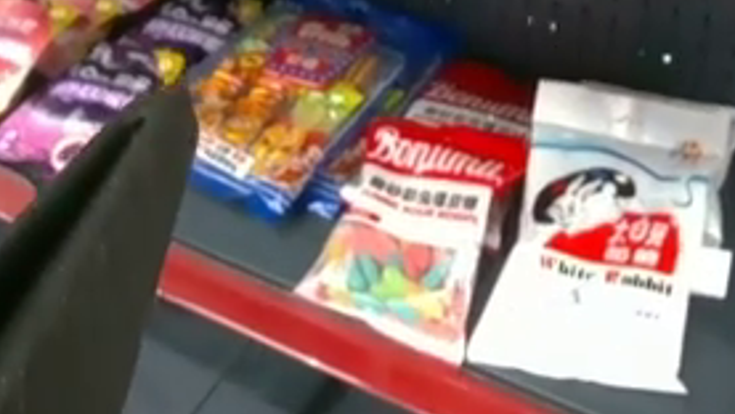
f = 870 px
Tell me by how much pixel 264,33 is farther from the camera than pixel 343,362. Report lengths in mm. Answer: 145
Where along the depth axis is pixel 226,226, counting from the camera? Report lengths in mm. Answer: 670
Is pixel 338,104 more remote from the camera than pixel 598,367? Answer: Yes
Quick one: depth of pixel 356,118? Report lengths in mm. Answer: 699
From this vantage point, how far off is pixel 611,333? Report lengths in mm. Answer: 555
